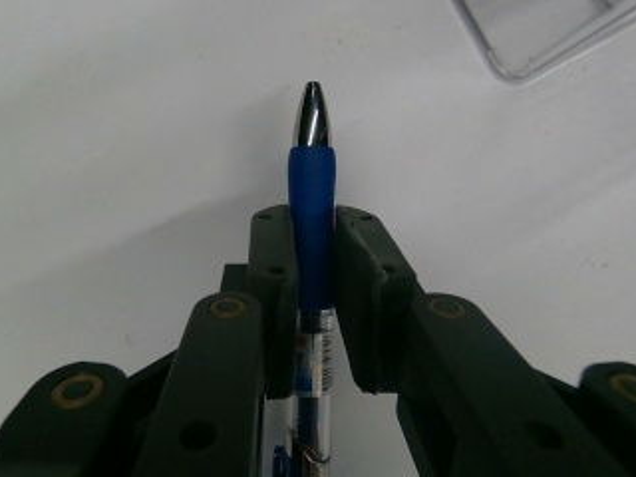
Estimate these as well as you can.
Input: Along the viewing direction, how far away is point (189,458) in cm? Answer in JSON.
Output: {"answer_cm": 4.4}
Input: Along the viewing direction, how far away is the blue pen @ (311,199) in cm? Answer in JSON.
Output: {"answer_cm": 8.9}
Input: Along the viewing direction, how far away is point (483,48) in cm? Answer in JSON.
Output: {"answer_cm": 13.5}
